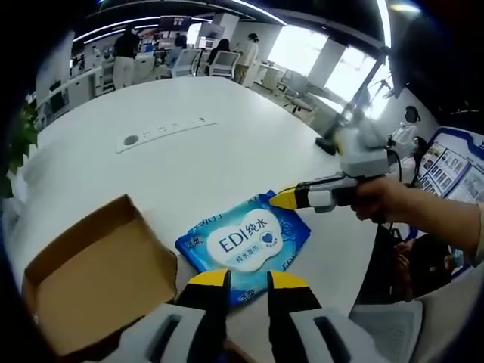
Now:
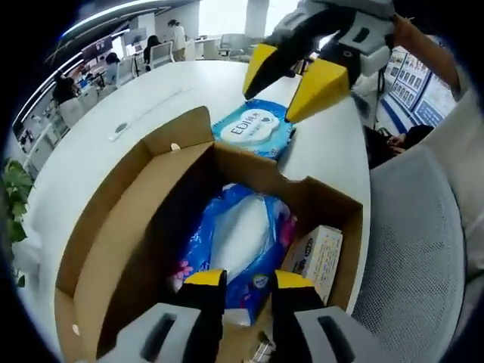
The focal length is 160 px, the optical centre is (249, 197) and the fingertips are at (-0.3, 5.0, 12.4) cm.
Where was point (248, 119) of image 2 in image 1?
[248, 228]
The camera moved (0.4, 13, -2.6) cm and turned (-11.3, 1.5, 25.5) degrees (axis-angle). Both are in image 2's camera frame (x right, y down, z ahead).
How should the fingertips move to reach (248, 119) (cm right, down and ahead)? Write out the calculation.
Match in image 1: (248, 228)
Lens distortion: too large to triangulate
Depth ≈ 24.5 cm
Right of the camera ≈ -0.2 cm
Down from the camera ≈ -13.2 cm
Offset = (right, down, depth) − fingertips = (-0.2, -13.2, 24.5) − (-0.3, 5.0, 12.4) = (0.1, -18.2, 12.1) cm
Between the fingers? no
